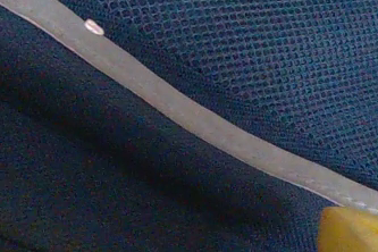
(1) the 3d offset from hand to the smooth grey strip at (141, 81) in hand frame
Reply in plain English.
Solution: Expressed in the hand's own frame, the displacement to the smooth grey strip at (141, 81) is 0.7 cm left, 3.0 cm up and 1.3 cm forward.
